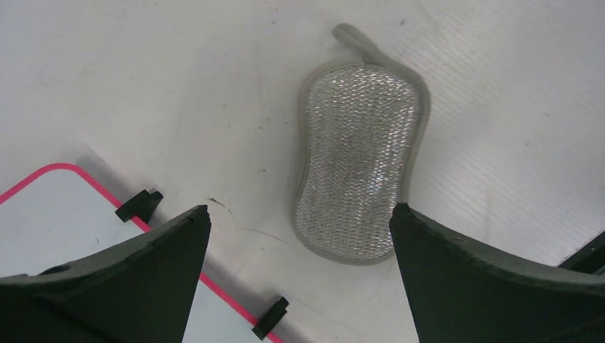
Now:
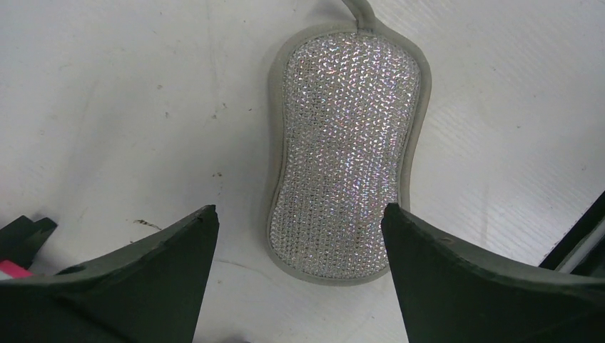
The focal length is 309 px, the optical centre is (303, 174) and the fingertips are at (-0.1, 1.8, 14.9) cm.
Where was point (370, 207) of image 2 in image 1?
[375, 205]
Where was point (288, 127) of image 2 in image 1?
[310, 139]
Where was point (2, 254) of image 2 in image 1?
[133, 212]
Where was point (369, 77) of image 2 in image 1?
[376, 100]
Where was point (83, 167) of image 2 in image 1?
[178, 160]
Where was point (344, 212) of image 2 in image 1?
[352, 207]
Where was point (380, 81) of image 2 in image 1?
[386, 103]
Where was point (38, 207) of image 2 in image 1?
[153, 184]
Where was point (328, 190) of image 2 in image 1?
[341, 189]
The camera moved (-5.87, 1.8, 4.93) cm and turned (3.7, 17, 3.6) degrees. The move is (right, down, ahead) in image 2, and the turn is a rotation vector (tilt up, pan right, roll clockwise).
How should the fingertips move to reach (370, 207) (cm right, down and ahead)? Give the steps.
Same point in image 1: (375, 205)
Lens distortion: small
Corrected for the turn = (375, 205) rotated by (-3.7, -17, -3.6) degrees = (285, 223)
Disparity in x = 285 - 370 = -85 px
Pixels from centre = 285 - 303 = -18 px
Depth = (focal length × move right - pixels from centre × move ahead) / disparity = (309 × (-5.87) - (-18) × 4.93) / (-85) = (-1813.83 - (-88.74)) / (-85) = -1725.09 / (-85) = 20.3 cm
Right of the camera = (x - centre x) × depth / focal length = (370 - 303) × 20.3 / 309 = 4.4 cm
Down from the camera = (y - centre y) × depth / focal length = (207 - 174) × 20.3 / 309 = 2.2 cm
Offset = (right, down, depth) - fingertips = (4.4, 2.2, 20.3) - (-0.1, 1.8, 14.9) = (4.5, 0.4, 5.4) cm
If I closed now, would that point be between the fingertips? no
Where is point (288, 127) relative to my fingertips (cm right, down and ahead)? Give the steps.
Same point in image 1: (310, 139)
Lens distortion: small
Corrected for the turn = (310, 139) rotated by (-3.7, -17, -3.6) degrees = (215, 161)
Disparity in x = 215 - 288 = -73 px
Pixels from centre = 215 - 303 = -88 px
Depth = (focal length × move right - pixels from centre × move ahead) / disparity = (309 × (-5.87) - (-88) × 4.93) / (-73) = (-1813.83 - (-433.84)) / (-73) = -1379.99 / (-73) = 18.9 cm
Right of the camera = (x - centre x) × depth / focal length = (288 - 303) × 18.9 / 309 = -0.9 cm
Down from the camera = (y - centre y) × depth / focal length = (127 - 174) × 18.9 / 309 = -2.9 cm
Offset = (right, down, depth) - fingertips = (-0.9, -2.9, 18.9) - (-0.1, 1.8, 14.9) = (-0.8, -4.7, 4.0) cm
If I closed now, would that point be between the fingertips? no
